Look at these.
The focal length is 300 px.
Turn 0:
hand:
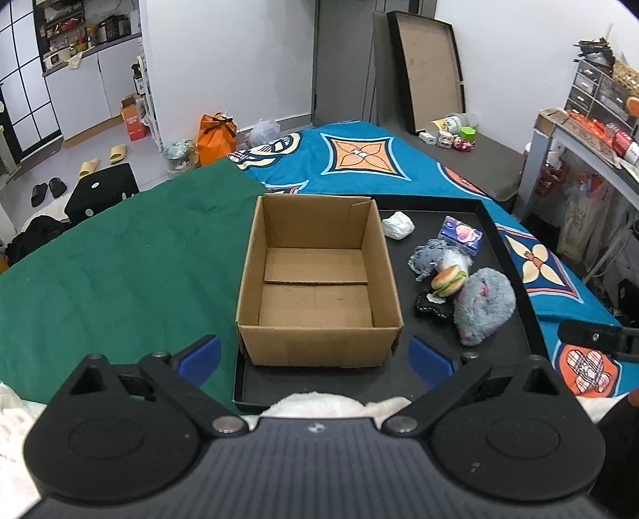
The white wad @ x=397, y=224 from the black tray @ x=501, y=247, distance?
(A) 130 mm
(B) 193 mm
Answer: B
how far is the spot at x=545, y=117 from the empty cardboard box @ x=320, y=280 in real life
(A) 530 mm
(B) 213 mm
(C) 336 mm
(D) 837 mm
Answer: A
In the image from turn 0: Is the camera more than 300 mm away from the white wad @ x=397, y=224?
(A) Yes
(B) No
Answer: A
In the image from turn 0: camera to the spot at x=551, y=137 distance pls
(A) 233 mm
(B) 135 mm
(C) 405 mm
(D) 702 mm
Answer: C
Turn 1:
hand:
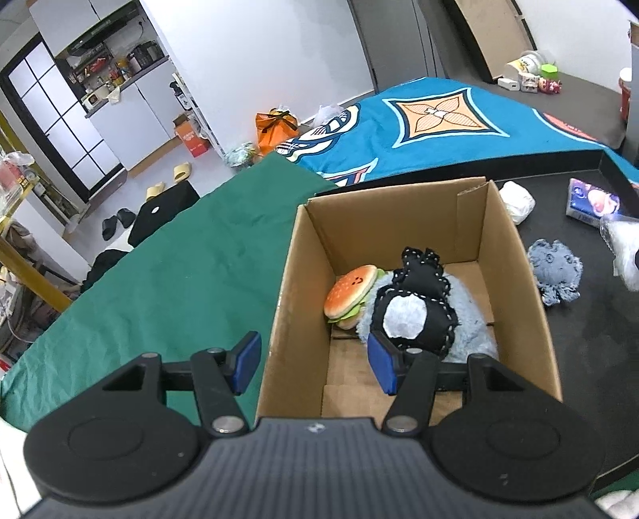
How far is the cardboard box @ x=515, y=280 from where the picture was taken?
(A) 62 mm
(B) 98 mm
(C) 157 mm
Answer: C
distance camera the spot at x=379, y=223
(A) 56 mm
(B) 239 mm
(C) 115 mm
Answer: B
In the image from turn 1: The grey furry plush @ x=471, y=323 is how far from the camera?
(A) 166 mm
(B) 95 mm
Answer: A
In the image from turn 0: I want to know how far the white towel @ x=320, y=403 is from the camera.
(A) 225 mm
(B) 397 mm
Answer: A
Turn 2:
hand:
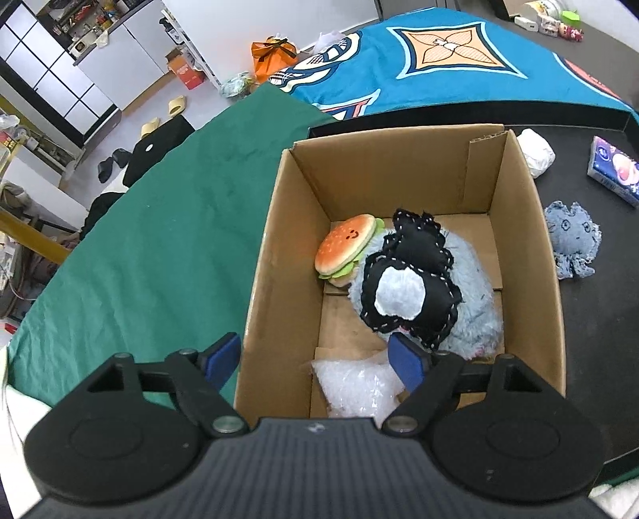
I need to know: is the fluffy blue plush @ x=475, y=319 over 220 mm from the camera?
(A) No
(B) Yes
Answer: A
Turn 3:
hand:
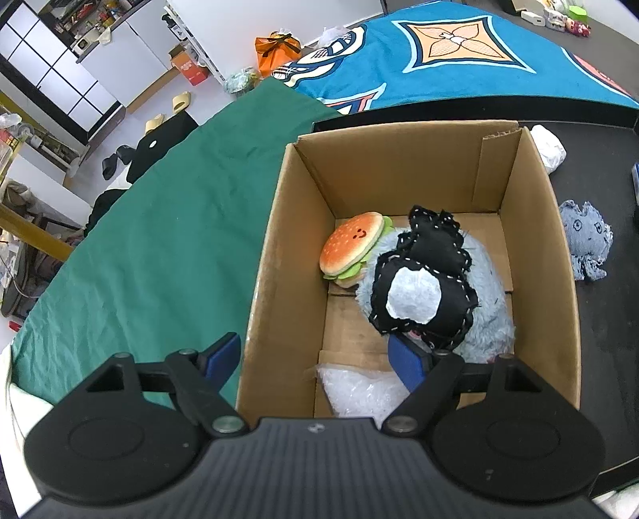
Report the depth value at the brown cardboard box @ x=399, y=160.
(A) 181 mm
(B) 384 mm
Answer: A
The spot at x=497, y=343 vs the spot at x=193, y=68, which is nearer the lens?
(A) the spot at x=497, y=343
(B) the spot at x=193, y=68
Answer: A
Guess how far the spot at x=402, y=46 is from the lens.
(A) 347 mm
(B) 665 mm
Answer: A
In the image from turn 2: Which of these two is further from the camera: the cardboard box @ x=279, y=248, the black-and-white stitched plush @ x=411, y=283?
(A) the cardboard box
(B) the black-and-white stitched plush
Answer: A
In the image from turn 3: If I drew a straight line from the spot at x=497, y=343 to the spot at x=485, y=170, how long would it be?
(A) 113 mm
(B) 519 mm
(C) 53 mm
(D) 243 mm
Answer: A
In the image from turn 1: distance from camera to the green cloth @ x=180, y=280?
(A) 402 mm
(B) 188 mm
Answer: A
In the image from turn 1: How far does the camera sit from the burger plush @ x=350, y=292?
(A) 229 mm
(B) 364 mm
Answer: A
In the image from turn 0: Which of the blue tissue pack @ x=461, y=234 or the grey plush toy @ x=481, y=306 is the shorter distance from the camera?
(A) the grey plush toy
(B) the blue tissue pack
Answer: A
